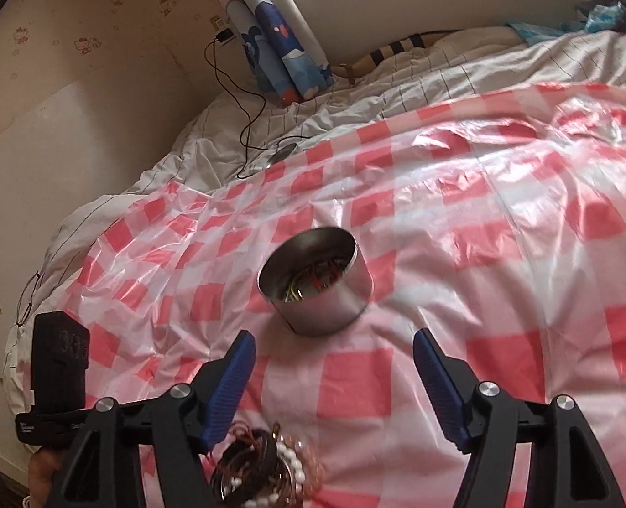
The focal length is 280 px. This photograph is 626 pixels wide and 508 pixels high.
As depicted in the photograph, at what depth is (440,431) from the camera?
0.410ft

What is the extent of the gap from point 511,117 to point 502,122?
2.1cm

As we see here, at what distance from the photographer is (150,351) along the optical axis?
38.0 centimetres

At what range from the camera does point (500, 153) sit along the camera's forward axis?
290mm

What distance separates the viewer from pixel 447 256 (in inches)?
8.46

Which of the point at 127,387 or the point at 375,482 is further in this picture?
the point at 127,387

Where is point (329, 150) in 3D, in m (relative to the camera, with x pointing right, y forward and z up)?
(0.029, 0.502, 0.194)

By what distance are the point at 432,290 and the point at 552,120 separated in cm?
36.4

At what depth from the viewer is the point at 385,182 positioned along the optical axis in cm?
36.1

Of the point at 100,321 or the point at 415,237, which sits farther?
the point at 100,321

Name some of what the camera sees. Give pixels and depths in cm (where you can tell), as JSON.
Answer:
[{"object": "black cable", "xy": [246, 106]}, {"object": "red-and-white checked plastic sheet", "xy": [493, 242], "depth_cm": 19.7}, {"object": "small round disc", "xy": [283, 154]}, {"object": "blue patterned curtain", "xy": [283, 41], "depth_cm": 68.5}]

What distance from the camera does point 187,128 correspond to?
2.811 ft

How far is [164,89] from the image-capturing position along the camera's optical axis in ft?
3.062

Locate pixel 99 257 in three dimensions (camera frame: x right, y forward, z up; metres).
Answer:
(-0.404, 0.416, -0.002)

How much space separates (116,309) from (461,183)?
52.8 cm

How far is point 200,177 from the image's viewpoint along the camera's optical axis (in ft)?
2.444

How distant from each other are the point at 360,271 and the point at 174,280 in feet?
1.171

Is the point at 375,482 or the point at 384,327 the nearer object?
the point at 375,482
